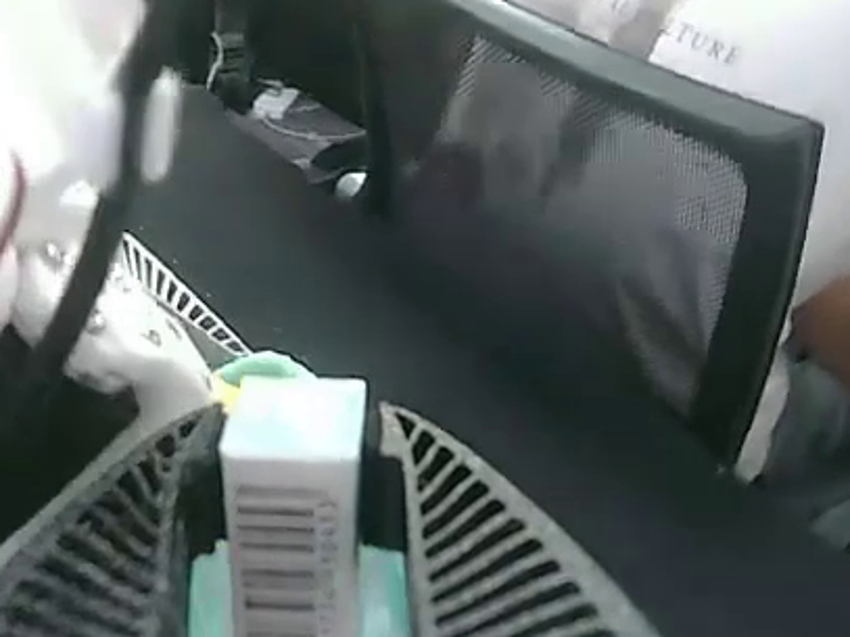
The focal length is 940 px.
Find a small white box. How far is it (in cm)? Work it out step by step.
Position in the image: (291, 587)
Endpoints: (232, 586), (357, 588)
Apparent span = √((357 − 232)² + (588 − 586)²) = 125 px
Physical span ≈ 1.7 cm
Distance = focal length × physical span / apparent span = 940 × 1.7 / 125 = 12.8 cm
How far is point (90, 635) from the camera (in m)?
0.088
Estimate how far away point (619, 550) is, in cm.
40.6
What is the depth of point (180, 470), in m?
0.114
